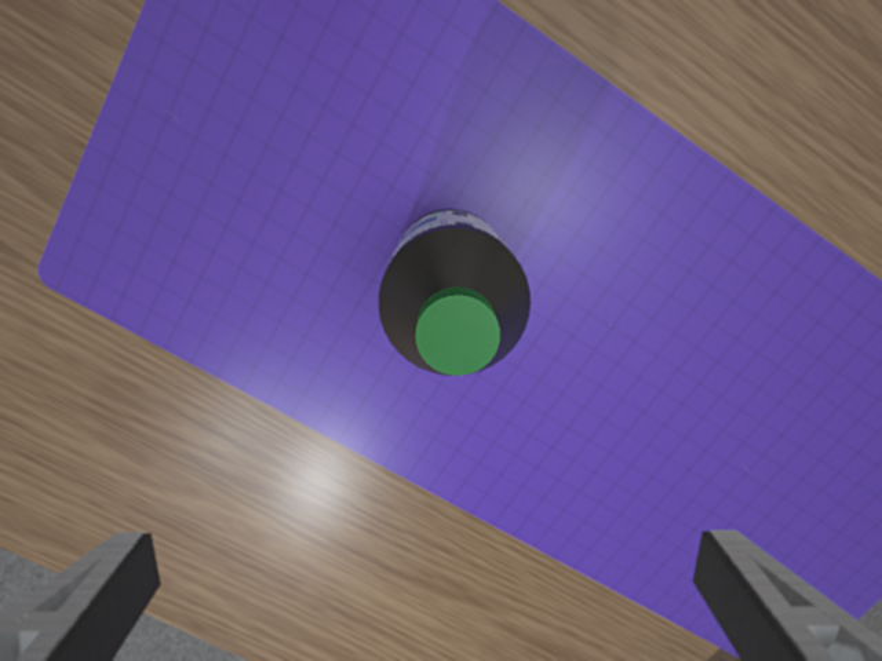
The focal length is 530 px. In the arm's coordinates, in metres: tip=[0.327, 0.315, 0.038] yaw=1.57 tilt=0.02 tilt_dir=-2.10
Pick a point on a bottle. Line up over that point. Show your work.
Bottle: pixel (455, 310)
Where the gripper would land: (434, 354)
Offset right in the picture ≈ 0.007 m
Offset up in the picture ≈ 0.016 m
Picture right, in the arm's axes = (cos(yaw), sin(yaw)) = (cos(1.57), sin(1.57)) = (0.001, 1.000)
Picture up, in the arm's axes = (-sin(yaw), cos(yaw)) = (-1.000, 0.001)
Move = offset right * picture right + offset up * picture up = 0.007 * (0.001, 1.000) + 0.016 * (-1.000, 0.001) = (-0.016, 0.007) m
Target = tip + move = (0.327, 0.315) + (-0.016, 0.007) = (0.311, 0.322) m
Length of the move = sqrt((-0.016)^2 + 0.007^2) = 0.017 m
Lined up to begin with (within 0.02 m)? 0.017 < 0.02, so yes
